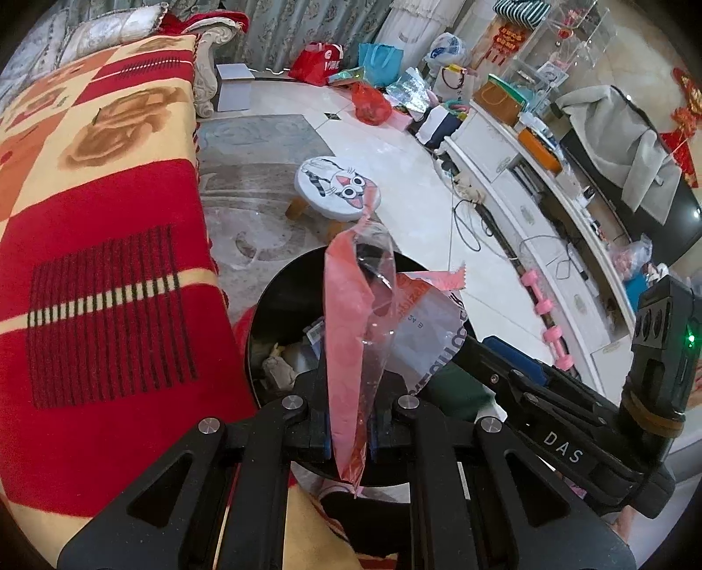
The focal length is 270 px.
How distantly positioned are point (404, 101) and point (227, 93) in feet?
3.68

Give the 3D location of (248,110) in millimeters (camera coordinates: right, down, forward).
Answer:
(-511, -914, 1113)

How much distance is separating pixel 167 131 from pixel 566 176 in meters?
1.44

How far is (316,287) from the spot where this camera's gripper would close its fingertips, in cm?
13.5

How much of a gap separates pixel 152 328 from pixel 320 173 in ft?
2.38

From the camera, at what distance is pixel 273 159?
3.178 feet

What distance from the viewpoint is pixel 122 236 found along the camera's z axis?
0.15 metres

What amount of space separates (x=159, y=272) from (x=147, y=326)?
0.04m

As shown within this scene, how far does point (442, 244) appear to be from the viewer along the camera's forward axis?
3.564ft

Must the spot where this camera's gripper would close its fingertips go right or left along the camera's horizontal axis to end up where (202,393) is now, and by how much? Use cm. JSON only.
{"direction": "left", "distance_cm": 8.1}

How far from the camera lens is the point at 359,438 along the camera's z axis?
2.90 inches

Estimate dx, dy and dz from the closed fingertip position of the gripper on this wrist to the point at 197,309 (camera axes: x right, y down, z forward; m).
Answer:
(-0.092, -0.021, 0.018)

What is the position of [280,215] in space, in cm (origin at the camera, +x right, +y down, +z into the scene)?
(-21.8, -23.5, 84.3)

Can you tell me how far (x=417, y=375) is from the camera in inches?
4.48

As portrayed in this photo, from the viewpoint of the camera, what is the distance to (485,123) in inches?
45.54

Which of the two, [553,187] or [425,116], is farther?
[425,116]

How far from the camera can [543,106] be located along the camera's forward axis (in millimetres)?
1003

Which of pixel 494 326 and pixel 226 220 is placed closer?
pixel 226 220

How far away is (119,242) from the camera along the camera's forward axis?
14.4 centimetres

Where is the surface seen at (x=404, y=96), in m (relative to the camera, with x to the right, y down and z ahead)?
(0.383, -1.286, 1.465)

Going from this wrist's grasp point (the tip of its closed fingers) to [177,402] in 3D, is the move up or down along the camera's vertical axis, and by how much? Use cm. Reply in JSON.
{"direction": "down", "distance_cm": 2.9}

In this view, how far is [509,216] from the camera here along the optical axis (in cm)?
122.7

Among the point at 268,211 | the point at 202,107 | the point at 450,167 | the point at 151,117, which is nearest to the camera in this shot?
the point at 151,117

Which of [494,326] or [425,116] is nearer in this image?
[494,326]

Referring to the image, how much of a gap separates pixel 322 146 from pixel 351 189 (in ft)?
1.72

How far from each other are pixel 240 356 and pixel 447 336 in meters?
0.12

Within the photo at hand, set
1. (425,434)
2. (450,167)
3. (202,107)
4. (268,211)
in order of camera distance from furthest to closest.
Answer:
(450,167) > (202,107) > (268,211) > (425,434)
